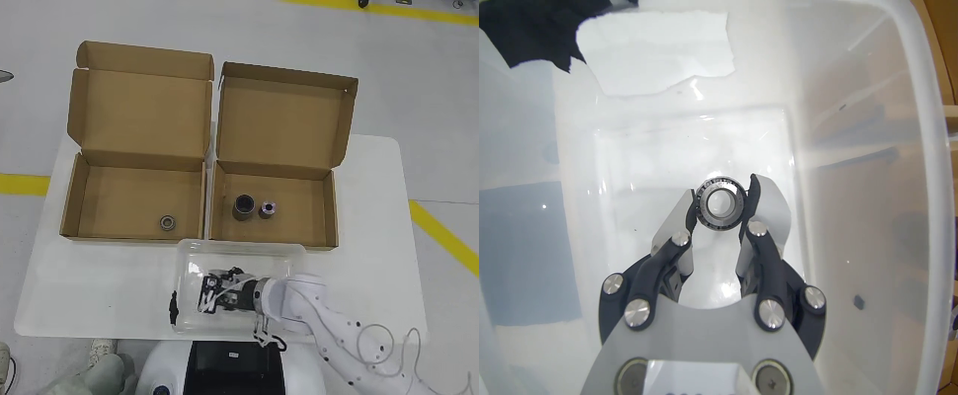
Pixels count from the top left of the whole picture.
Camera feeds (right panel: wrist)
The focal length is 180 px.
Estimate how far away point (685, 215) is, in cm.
10.4
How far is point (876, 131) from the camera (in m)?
0.09
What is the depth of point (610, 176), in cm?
14.8
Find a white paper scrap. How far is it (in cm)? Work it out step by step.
Position in the image: (658, 52)
Edge pixels: (585, 60), (727, 38)
Apparent size = √((727 - 585)² + (60 - 38)²) = 144 px
Real size ≈ 6.7 cm
Depth = focal length × real size / apparent size = 180 × 6.7 / 144 = 8.4 cm
